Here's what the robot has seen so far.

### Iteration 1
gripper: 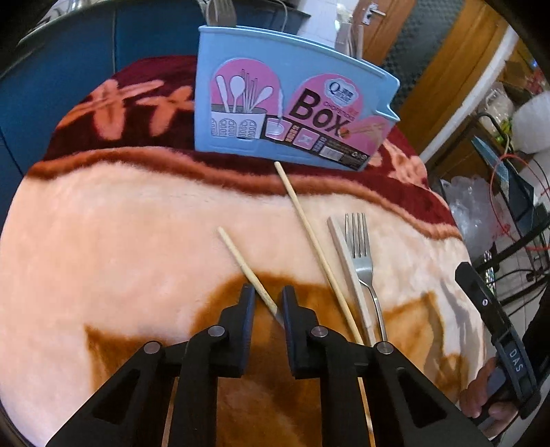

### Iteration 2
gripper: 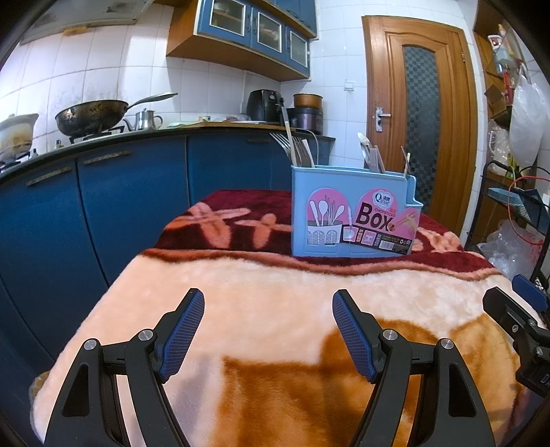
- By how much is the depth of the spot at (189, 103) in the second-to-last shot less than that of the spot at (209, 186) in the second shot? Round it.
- 57 cm
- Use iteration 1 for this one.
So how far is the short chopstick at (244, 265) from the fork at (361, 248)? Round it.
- 9 cm
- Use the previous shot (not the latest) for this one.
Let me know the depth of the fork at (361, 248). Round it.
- 16 cm
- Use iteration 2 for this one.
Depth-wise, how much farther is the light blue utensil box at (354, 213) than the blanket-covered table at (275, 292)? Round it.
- 4 cm
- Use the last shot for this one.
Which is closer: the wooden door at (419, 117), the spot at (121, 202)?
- The spot at (121, 202)
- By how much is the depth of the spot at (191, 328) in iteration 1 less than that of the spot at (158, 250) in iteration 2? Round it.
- 16 cm
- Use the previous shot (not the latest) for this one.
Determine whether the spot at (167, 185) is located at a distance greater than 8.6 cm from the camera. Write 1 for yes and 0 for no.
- 1
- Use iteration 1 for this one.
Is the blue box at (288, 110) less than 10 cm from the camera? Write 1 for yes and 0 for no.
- 0
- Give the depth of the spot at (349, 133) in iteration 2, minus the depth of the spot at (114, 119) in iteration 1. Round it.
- 124 cm
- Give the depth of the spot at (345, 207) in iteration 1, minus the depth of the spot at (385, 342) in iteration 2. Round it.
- 11 cm
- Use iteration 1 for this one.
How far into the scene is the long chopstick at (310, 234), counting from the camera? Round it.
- 15 cm
